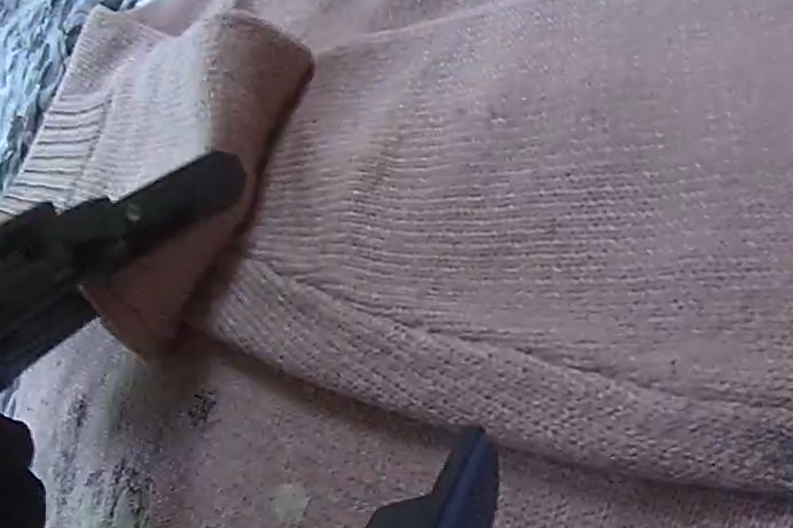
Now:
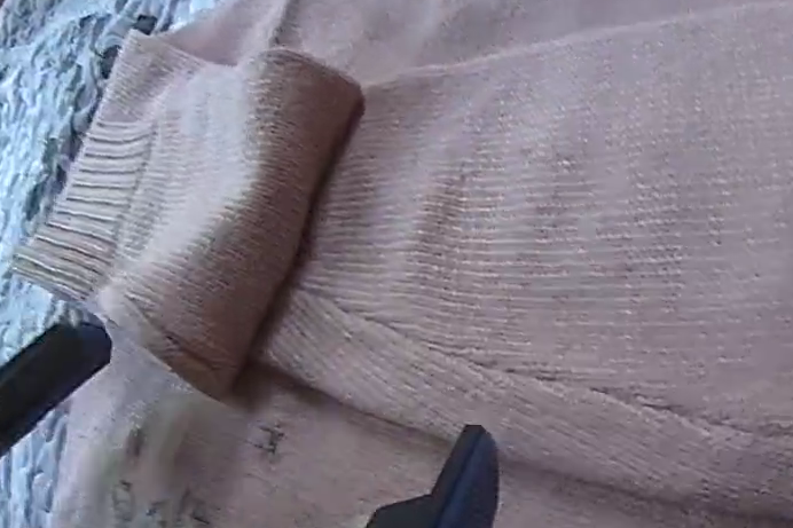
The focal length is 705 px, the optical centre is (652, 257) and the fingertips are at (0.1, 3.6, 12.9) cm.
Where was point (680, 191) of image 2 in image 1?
[614, 146]
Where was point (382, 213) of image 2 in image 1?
[320, 176]
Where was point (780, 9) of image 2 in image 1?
out of view
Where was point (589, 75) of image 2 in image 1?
[531, 33]
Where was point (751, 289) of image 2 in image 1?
[683, 244]
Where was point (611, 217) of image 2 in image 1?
[543, 173]
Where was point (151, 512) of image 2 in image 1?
[88, 483]
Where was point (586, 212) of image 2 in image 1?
[518, 169]
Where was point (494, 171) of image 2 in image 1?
[431, 131]
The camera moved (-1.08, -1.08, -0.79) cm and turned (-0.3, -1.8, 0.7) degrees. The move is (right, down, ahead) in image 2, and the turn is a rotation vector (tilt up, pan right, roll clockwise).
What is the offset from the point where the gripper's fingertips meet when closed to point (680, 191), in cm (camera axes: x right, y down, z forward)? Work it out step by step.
Match in image 1: (614, 146)
Lens distortion: small
Corrected for the turn = (614, 146) rotated by (0.3, 1.8, -0.7) degrees = (635, 143)
Parallax in y = 143 - 191 = -48 px
Pixels from centre = 143 - 257 = -114 px
Depth = (focal length · move down - pixels from centre · move ahead) / parallax = (705 · (-1.08) - (-114) · (-0.79)) / (-48) = (-761.4 - 90.06) / (-48) = -851.46 / (-48) = 17.7 cm
Right of the camera = (x - centre x) · depth / focal length = (680 - 652) · 17.7 / 705 = 0.7 cm
Down from the camera = (y - centre y) · depth / focal length = (191 - 257) · 17.7 / 705 = -1.7 cm
From the fingertips = (right, down, depth) - fingertips = (0.7, -1.7, 17.7) - (0.1, 3.6, 12.9) = (0.6, -5.3, 4.8) cm
Between the fingers? no
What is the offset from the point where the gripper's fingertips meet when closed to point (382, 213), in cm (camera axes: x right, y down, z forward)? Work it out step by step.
Match in image 1: (320, 176)
Lens distortion: too large to triangulate
Depth by eye ≈ 20.9 cm
Right of the camera ≈ -8.5 cm
Down from the camera ≈ -1.4 cm
From the fingertips = (right, down, depth) - fingertips = (-8.5, -1.4, 20.9) - (0.1, 3.6, 12.9) = (-8.6, -5.0, 8.0) cm
Between the fingers? no
